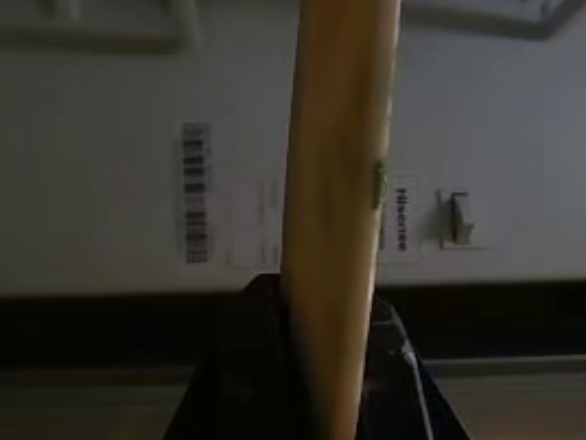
Question: Please verify whether the lens is less than 20 centimetres from point (578, 292). Yes or no?
Answer: no

Question: Farther one, point (267, 366) or point (420, 18)?
Answer: point (420, 18)

Question: From the camera, how far is point (99, 103) in centimetres?
Answer: 43.5 centimetres

Question: What's the camera's distance to point (543, 1) in centimetres?
Answer: 46.1 centimetres

Question: Point (499, 103) from point (543, 1), distance in centimetres?
Answer: 6.0 centimetres

